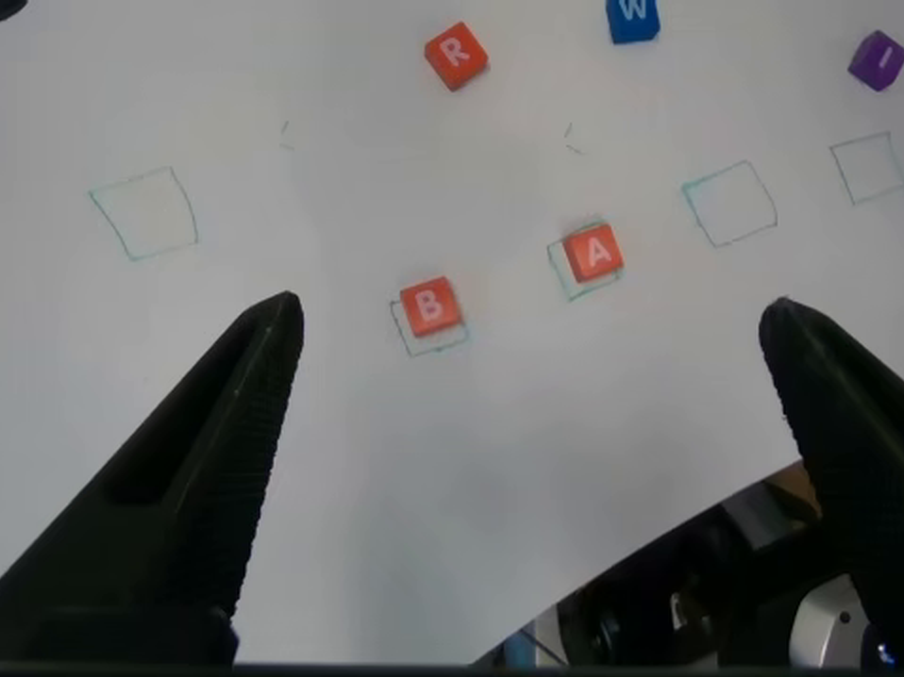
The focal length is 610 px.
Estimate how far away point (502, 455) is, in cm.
39.1
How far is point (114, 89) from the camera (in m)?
0.369
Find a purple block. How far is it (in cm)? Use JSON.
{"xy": [878, 63], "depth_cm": 43.6}
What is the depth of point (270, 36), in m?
0.385
